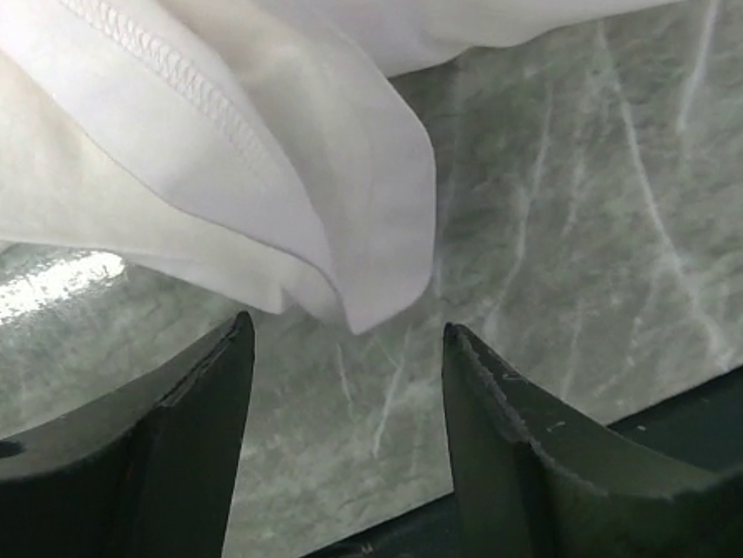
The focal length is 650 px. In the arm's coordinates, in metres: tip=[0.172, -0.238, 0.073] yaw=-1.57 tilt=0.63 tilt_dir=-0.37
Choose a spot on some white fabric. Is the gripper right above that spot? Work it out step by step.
White fabric: at (110, 52)
Going straight down, the gripper lands at: (305, 257)
Gap right in the picture ≈ -0.046 m
Gap up in the picture ≈ 0.061 m
Picture right, in the arm's axes = (cos(yaw), sin(yaw)) = (cos(-1.57), sin(-1.57)) = (0.001, -1.000)
Picture up, in the arm's axes = (-sin(yaw), cos(yaw)) = (1.000, 0.001)
Move = gap right × picture right + gap up × picture up = -0.046 × (0.001, -1.000) + 0.061 × (1.000, 0.001) = (0.061, 0.046) m
Goal = tip + move = (0.172, -0.238) + (0.061, 0.046) = (0.233, -0.192) m
Length of the move = √(0.061² + 0.046²) = 0.076 m
Lined up (within 0.02 m)? 0.076 ≥ 0.02, so no
